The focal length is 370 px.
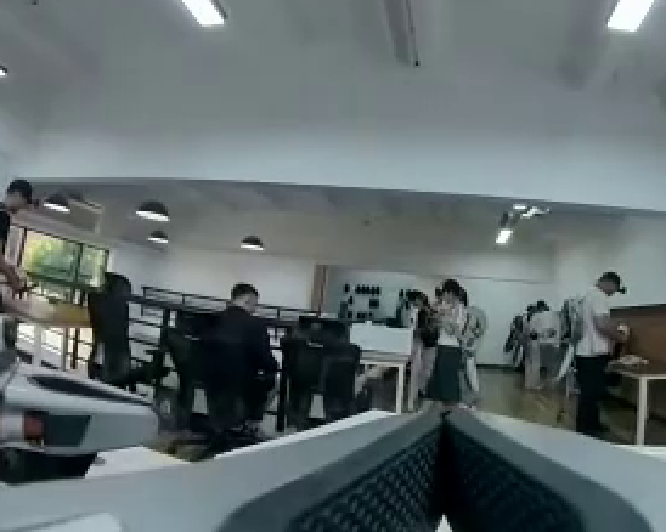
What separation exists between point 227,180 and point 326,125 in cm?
105.1

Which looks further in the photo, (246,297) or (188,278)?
(188,278)

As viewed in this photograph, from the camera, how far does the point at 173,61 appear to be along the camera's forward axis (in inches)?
151.37

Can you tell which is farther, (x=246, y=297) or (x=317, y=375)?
(x=246, y=297)

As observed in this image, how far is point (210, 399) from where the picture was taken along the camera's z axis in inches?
90.88

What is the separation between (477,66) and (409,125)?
0.854 meters

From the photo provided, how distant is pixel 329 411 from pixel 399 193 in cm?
175.4

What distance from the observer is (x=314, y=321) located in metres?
2.330

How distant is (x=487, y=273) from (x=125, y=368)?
4.337 m

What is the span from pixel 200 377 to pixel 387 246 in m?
3.511

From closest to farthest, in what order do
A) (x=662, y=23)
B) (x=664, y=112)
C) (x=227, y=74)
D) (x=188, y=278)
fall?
(x=662, y=23), (x=664, y=112), (x=227, y=74), (x=188, y=278)

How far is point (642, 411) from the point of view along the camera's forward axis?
2370mm

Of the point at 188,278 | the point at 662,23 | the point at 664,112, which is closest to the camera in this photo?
the point at 662,23

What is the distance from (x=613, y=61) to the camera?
6.597ft

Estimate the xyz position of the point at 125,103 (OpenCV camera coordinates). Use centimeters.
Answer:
(-249.0, -176.9, 401.3)

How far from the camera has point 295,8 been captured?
9.212 ft

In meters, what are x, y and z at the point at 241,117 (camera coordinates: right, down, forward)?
(-0.924, -1.386, 3.472)

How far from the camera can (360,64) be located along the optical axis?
3.150 metres

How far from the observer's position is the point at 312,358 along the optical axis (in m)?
2.349

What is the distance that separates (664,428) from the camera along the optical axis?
2571 millimetres

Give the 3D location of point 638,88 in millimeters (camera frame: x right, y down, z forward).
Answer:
(2631, -1613, 2268)

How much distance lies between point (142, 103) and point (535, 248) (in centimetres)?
531.7
